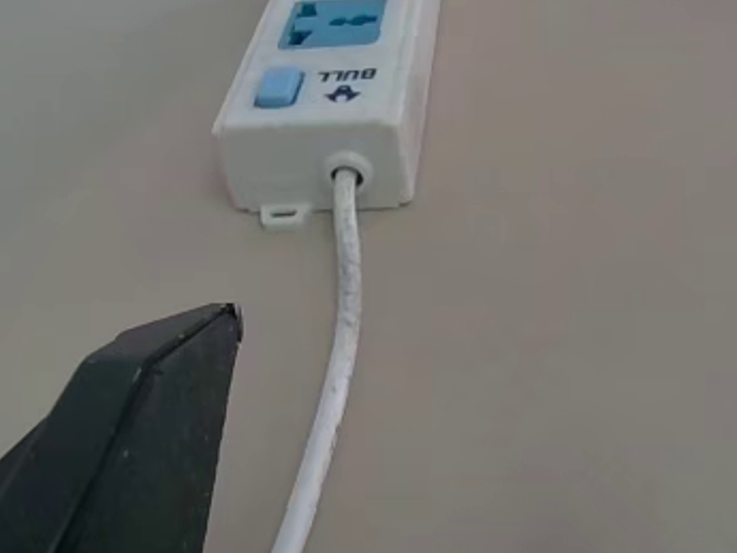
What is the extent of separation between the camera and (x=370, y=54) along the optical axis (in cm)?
25.6

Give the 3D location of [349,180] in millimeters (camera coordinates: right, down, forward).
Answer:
(-5, -28, 247)

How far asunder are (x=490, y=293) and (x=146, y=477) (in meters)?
0.170

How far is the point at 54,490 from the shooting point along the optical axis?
63 millimetres

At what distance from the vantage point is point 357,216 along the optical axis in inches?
10.43

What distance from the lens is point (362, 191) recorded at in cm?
25.4

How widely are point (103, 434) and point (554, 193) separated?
212mm

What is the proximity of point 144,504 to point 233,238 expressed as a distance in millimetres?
199

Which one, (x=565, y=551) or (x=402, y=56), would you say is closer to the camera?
(x=565, y=551)

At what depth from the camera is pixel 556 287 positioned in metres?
0.231

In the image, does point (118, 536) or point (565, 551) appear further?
point (565, 551)

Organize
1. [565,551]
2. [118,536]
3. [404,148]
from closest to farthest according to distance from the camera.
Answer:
1. [118,536]
2. [565,551]
3. [404,148]

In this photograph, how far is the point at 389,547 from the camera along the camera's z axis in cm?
17.7

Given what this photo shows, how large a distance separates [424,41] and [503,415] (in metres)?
0.140

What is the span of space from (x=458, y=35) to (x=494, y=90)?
0.042 meters

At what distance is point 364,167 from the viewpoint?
24.6cm

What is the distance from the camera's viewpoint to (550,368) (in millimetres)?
209

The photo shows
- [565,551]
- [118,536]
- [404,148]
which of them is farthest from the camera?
[404,148]

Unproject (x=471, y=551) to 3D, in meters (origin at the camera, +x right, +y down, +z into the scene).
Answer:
(0.021, 0.057, 0.173)

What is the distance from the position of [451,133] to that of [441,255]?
0.198 feet

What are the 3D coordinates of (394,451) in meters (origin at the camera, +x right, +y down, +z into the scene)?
(0.006, 0.040, 0.196)

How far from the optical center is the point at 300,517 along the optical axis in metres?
0.181
